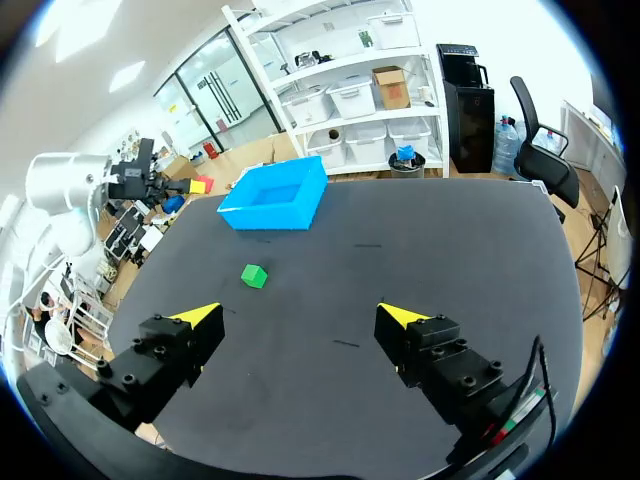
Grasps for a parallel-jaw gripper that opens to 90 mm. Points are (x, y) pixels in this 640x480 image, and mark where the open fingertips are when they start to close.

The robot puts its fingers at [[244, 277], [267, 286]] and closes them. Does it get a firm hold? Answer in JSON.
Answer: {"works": true}

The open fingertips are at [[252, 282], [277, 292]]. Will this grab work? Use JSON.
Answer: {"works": false, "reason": "finger_hits_object"}

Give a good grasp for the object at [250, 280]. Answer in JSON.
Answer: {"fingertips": [[238, 291], [277, 267]]}

